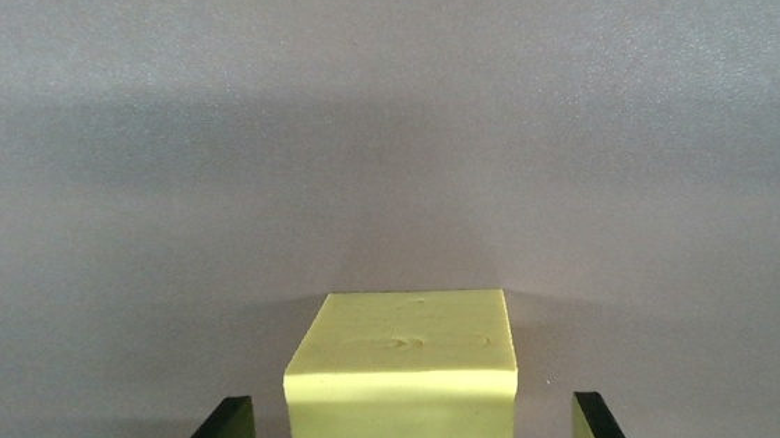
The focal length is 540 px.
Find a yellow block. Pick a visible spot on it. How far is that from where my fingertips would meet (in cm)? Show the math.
Where the fingertips would meet: at (414, 403), depth ≈ 16.4 cm
Yellow block: at (401, 380), depth ≈ 13.4 cm
Forward = object depth - fingertip depth = 13.4 - 16.4 = -3.0 cm
Right of the fingertips ≈ -0.1 cm
Down from the fingertips ≈ -1.7 cm
Straight-line distance = √(forward² + right² + down²) = √((-3.0)² + (-0.1)² + (-1.7)²) = 3.4 cm
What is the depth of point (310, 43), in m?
0.18
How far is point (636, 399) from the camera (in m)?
0.20
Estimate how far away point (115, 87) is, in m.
0.18
